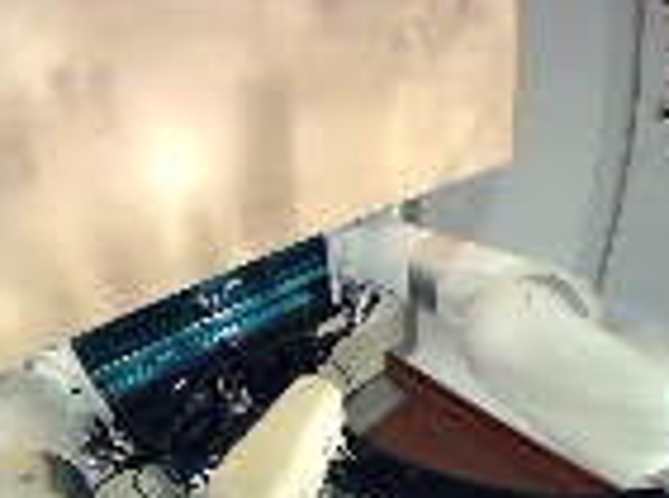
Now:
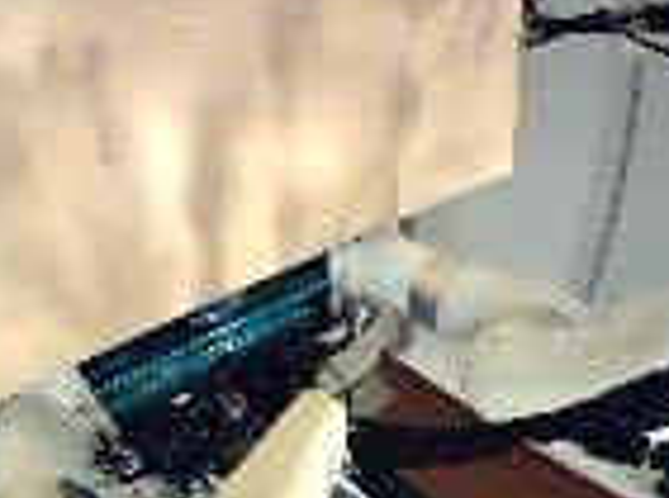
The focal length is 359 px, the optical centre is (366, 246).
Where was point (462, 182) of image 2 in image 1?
[463, 168]
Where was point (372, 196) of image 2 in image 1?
[372, 181]
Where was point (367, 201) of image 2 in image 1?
[367, 186]
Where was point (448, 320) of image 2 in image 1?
[448, 296]
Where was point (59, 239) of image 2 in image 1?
[60, 215]
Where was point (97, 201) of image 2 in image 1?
[97, 178]
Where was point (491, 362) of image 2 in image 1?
[494, 347]
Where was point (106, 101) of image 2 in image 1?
[109, 82]
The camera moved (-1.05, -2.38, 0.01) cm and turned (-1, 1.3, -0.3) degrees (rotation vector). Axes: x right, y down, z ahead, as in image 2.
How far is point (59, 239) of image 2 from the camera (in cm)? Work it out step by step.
Match in image 1: (60, 215)
Lens distortion: too large to triangulate
Estimated depth ≈ 21.5 cm
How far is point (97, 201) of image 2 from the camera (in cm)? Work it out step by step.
Match in image 1: (97, 178)
Lens distortion: too large to triangulate
Estimated depth ≈ 22.9 cm
